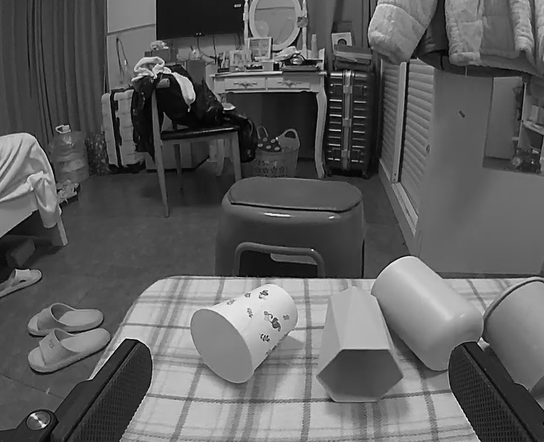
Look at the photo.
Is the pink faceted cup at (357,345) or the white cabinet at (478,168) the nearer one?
The pink faceted cup
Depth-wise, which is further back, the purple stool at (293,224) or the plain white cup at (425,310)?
The purple stool
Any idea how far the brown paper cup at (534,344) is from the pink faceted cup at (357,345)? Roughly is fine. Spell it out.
Fifteen centimetres
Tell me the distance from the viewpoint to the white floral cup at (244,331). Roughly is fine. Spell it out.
Twenty-seven centimetres
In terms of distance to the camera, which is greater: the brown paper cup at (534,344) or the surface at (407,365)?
The surface at (407,365)
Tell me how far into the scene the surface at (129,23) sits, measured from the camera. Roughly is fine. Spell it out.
Two hundred fifty-five centimetres
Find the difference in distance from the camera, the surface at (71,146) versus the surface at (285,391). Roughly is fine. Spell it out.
Two hundred fifteen centimetres
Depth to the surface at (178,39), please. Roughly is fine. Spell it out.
Two hundred fifty-two centimetres
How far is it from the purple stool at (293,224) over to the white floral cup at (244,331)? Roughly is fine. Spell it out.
Forty-eight centimetres
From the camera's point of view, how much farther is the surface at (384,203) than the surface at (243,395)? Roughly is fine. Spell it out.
One hundred sixty-eight centimetres
